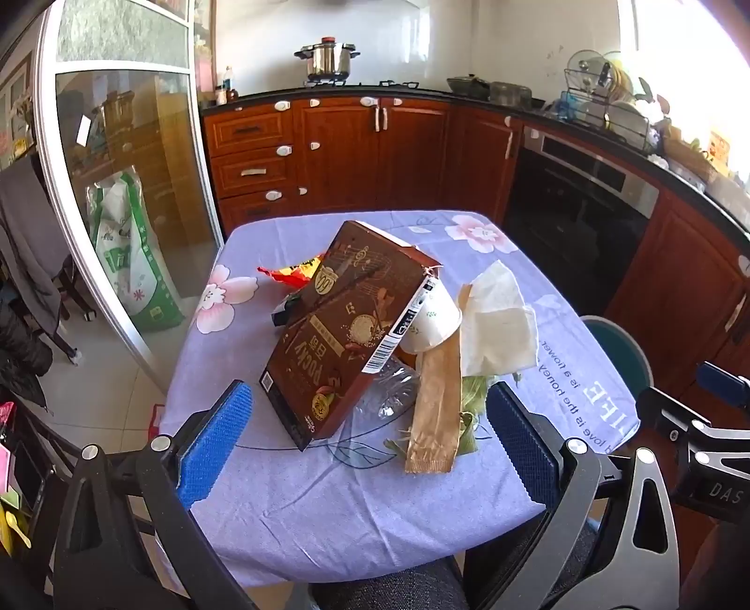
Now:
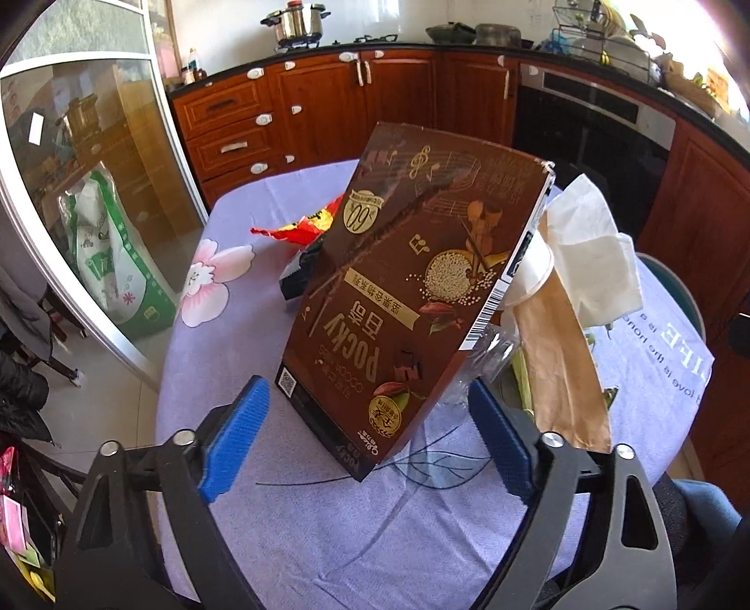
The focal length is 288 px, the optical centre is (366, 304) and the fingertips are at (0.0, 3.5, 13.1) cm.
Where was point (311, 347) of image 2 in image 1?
[285, 360]
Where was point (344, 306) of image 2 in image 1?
[307, 337]
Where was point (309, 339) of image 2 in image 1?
[284, 355]
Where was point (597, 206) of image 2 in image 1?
[510, 285]
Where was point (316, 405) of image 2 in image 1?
[283, 398]
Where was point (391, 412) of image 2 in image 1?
[323, 404]
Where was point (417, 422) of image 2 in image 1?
[340, 415]
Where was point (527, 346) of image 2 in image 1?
[422, 380]
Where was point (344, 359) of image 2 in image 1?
[303, 370]
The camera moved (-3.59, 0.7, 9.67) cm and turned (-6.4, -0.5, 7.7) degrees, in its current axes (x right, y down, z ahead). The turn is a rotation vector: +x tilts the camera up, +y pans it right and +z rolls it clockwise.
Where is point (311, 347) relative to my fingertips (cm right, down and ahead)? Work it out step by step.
Match in image 1: (285, 360)
Lens distortion: too large to triangulate
Depth by eye ≈ 17.5 cm
Right of the camera = (x − centre x) × depth / focal length = (311 − 366) × 17.5 / 288 = -3.3 cm
Down from the camera = (y − centre y) × depth / focal length = (347 − 304) × 17.5 / 288 = 2.6 cm
Offset = (right, down, depth) − fingertips = (-3.3, 2.6, 17.5) − (0.0, 3.5, 13.1) = (-3.3, -0.9, 4.4) cm
Between the fingers? no
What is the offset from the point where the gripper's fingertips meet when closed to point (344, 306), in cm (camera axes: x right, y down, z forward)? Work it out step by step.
Match in image 1: (307, 337)
Lens distortion: small
Without the rotation = (307, 337) rotated by (6.4, 0.5, -7.7) degrees = (313, 312)
Disparity in x = 313 − 344 = -31 px
Pixels from centre = 313 − 366 = -53 px
Depth = (focal length × move right − pixels from centre × move ahead) / disparity = (288 × (-3.59) − (-53) × 9.67) / (-31) = (-1033.92 − (-512.51)) / (-31) = -521.41 / (-31) = 16.8 cm
Right of the camera = (x − centre x) × depth / focal length = (344 − 366) × 16.8 / 288 = -1.3 cm
Down from the camera = (y − centre y) × depth / focal length = (306 − 304) × 16.8 / 288 = 0.1 cm
Offset = (right, down, depth) − fingertips = (-1.3, 0.1, 16.8) − (0.0, 3.5, 13.1) = (-1.3, -3.4, 3.7) cm
Between the fingers? no
